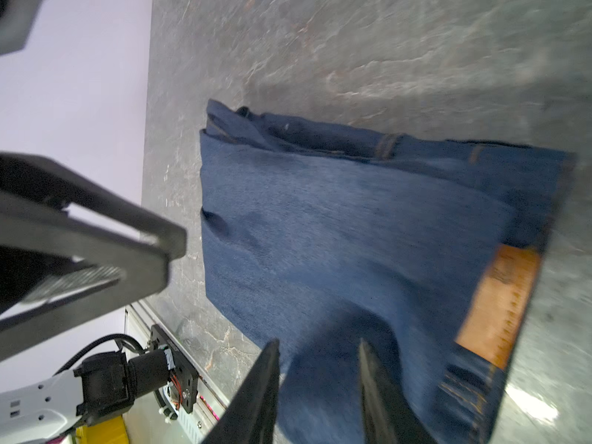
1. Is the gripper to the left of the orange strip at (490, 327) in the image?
yep
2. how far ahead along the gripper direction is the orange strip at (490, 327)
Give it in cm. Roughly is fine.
4
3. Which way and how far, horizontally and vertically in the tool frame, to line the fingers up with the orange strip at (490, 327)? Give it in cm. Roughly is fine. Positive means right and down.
(10, 3)
